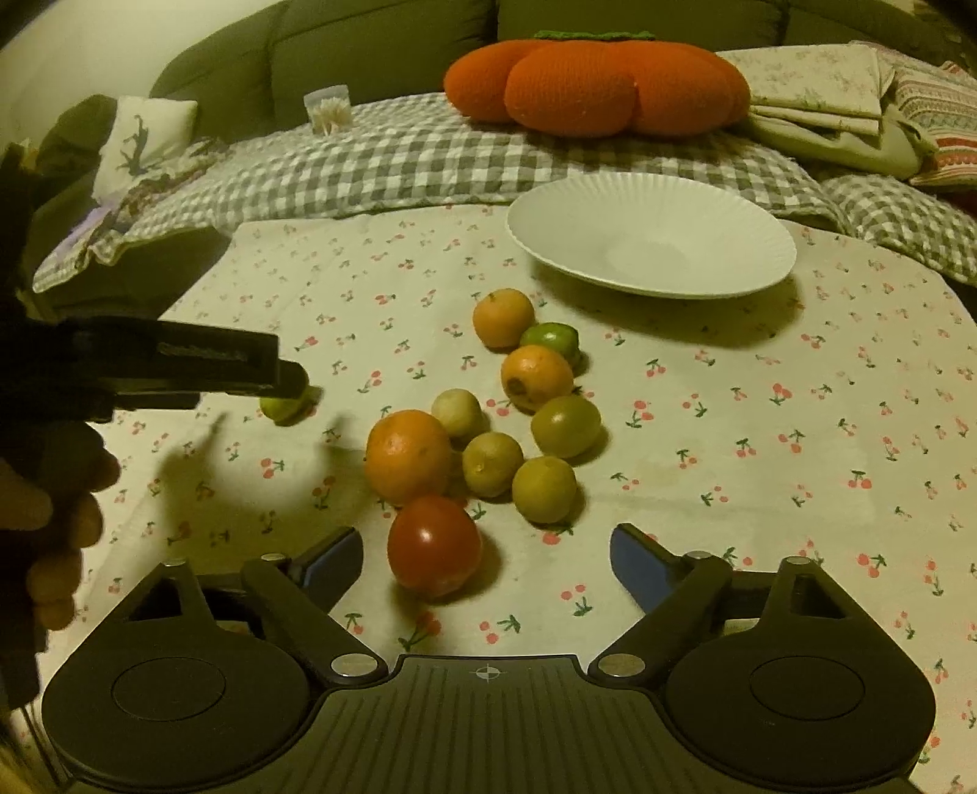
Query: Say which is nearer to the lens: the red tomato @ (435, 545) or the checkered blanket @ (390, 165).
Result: The red tomato
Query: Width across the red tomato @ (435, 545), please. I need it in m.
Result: 0.035 m
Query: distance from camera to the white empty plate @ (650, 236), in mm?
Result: 333 mm
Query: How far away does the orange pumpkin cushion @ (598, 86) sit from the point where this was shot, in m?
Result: 0.321 m
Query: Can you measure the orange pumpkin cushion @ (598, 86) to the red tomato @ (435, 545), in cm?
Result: 40.1 cm
